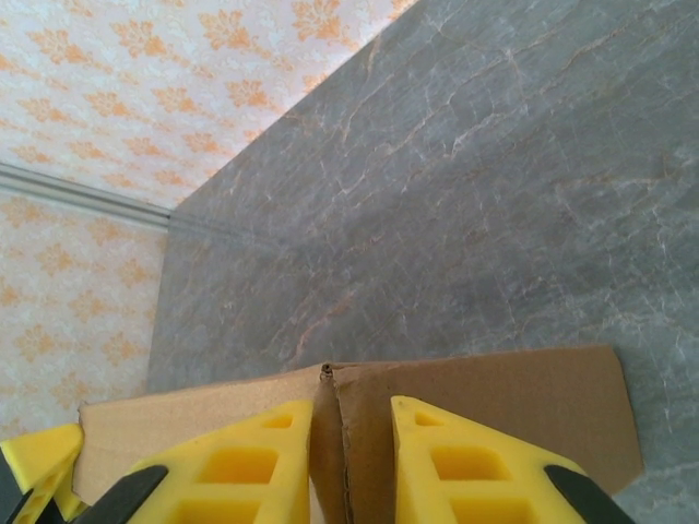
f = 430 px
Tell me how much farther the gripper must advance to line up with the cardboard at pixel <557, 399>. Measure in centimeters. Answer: 3.4
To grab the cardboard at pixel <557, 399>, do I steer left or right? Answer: right
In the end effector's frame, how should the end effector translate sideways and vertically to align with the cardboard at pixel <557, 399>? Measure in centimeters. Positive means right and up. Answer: 6.5, -2.8
